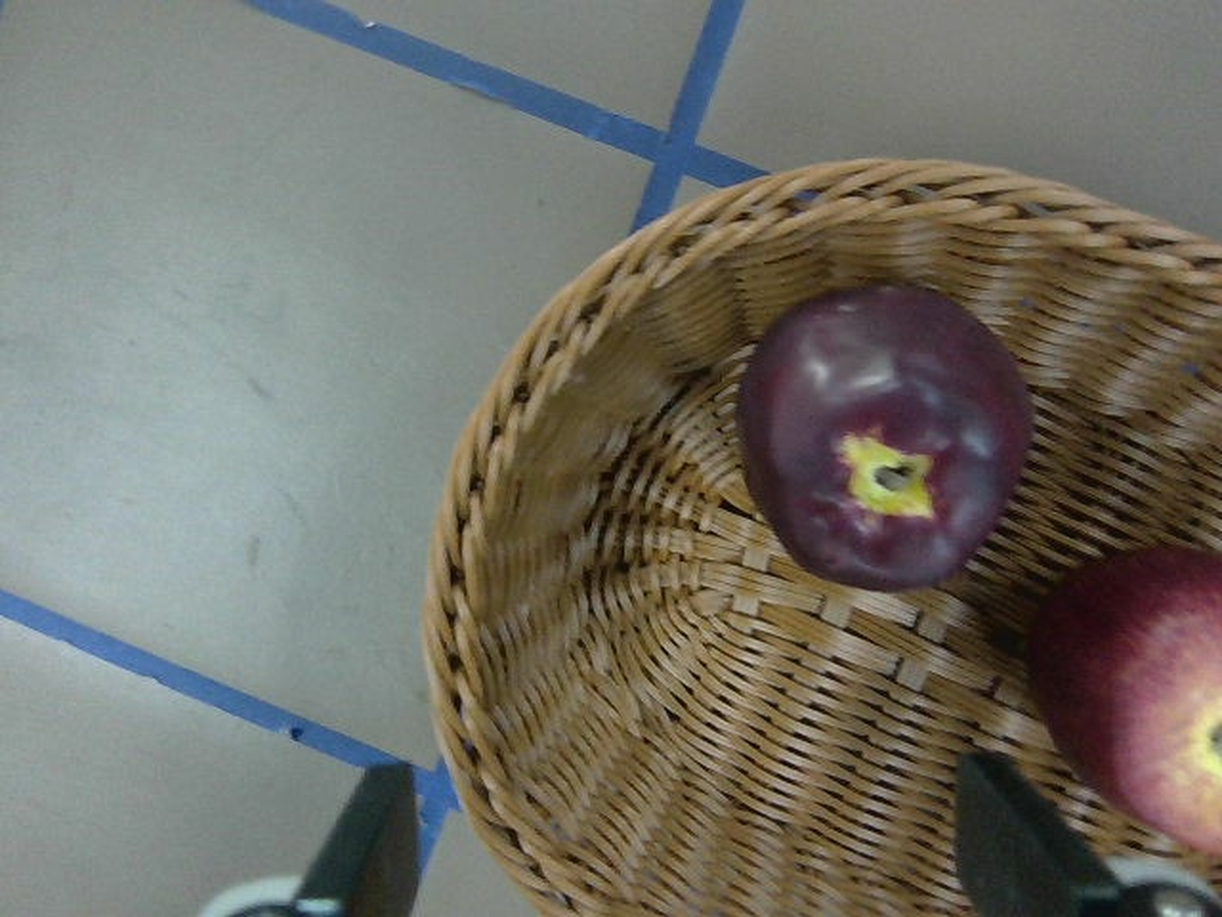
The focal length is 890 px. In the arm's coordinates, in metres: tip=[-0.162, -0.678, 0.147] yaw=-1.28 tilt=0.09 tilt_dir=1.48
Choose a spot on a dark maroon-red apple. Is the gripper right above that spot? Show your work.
Dark maroon-red apple: pixel (884, 405)
Spot straight below the gripper: (686, 603)
Gap right in the picture ~ 0.048 m
Gap up in the picture ~ 0.065 m
Picture right, in the arm's axes = (cos(yaw), sin(yaw)) = (cos(-1.28), sin(-1.28)) = (0.287, -0.958)
Picture up, in the arm's axes = (-sin(yaw), cos(yaw)) = (0.958, 0.287)
Move = gap right * picture right + gap up * picture up = 0.048 * (0.287, -0.958) + 0.065 * (0.958, 0.287) = (0.076, -0.027) m
Goal = tip + move = (-0.162, -0.678) + (0.076, -0.027) = (-0.086, -0.705) m
Length of the move = sqrt(0.076**2 + (-0.027)**2) = 0.081 m
Lined up (within 0.02 m)? 0.081 >= 0.02, so no
